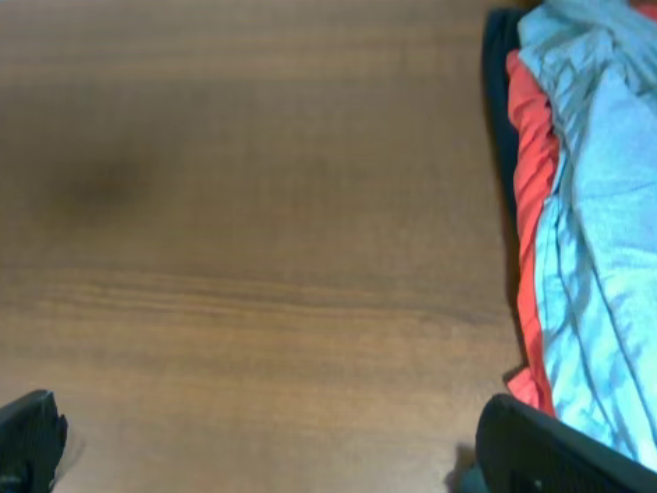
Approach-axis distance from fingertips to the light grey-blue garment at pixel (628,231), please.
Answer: I'd say 27.2 cm.
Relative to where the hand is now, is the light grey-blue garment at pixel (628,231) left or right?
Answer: Right, as far as I can tell.
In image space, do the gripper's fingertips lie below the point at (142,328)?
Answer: Yes.
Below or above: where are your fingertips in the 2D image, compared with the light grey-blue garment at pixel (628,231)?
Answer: The fingertips appear below the light grey-blue garment at pixel (628,231) in the 2D image.
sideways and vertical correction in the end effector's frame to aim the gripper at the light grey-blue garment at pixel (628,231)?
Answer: The gripper should go 29.3 cm right and 6.7 cm down.
